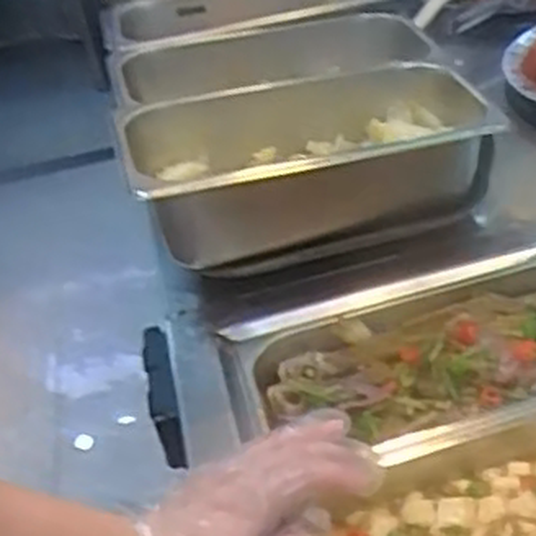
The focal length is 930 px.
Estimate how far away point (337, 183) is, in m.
0.786
